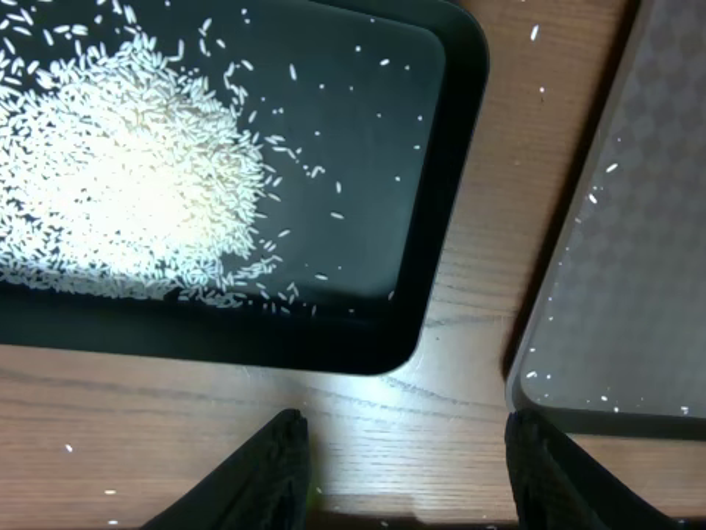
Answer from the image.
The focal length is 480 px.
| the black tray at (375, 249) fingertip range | 18.3 cm |
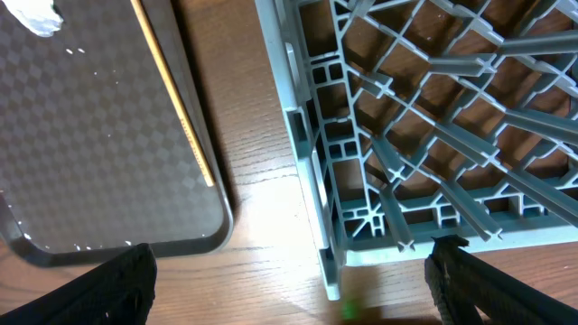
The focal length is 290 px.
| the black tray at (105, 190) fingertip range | 30.6 cm |
